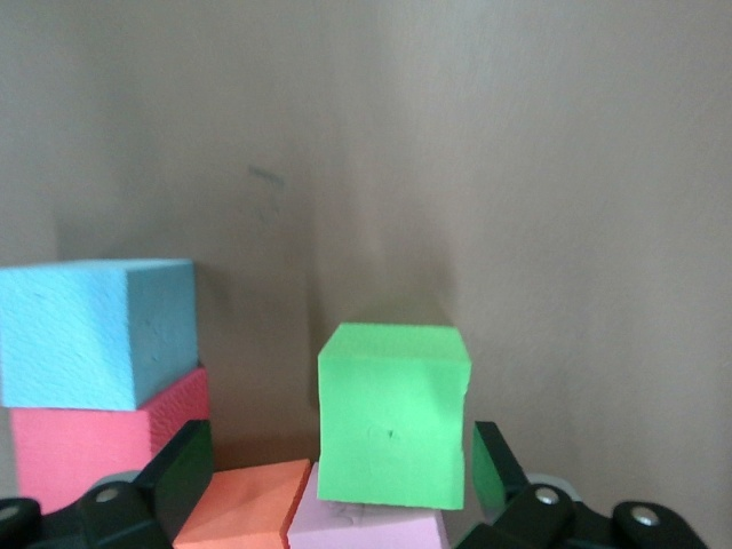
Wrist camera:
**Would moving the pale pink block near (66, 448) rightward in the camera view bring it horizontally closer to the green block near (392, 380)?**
yes

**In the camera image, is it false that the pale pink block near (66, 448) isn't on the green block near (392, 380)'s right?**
no

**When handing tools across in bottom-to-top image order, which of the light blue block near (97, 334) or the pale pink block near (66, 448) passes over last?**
the light blue block

